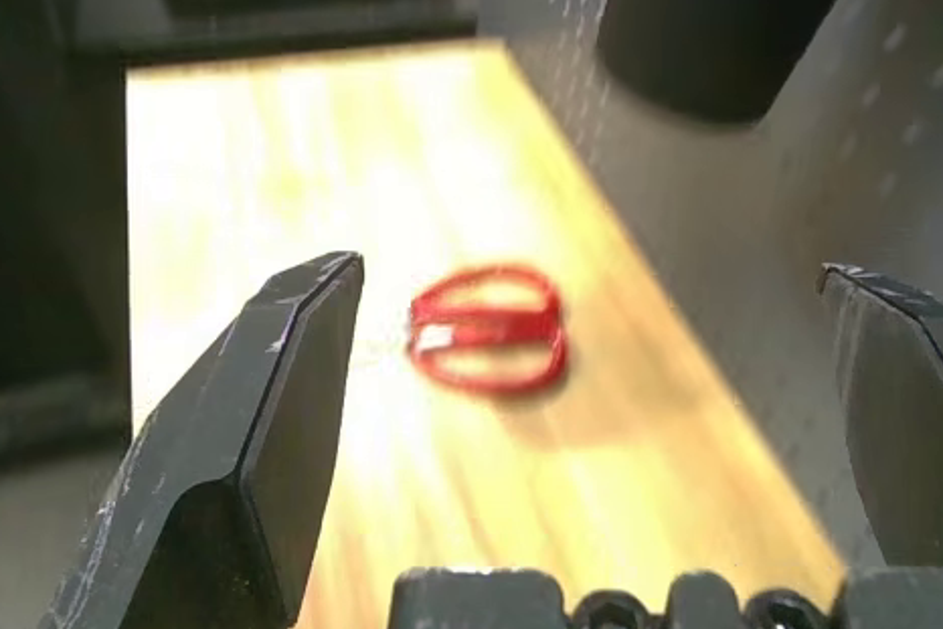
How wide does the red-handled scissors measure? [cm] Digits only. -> 8.3
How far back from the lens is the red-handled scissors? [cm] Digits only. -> 43.9
